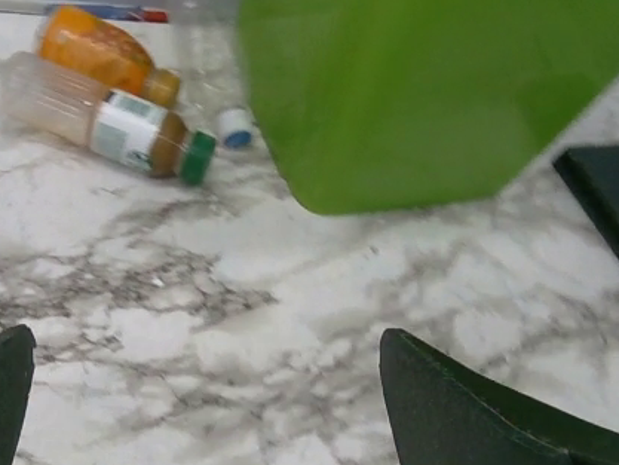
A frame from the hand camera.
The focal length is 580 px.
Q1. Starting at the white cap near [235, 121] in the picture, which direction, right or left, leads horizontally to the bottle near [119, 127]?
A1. left

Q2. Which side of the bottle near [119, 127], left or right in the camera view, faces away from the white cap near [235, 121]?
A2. left

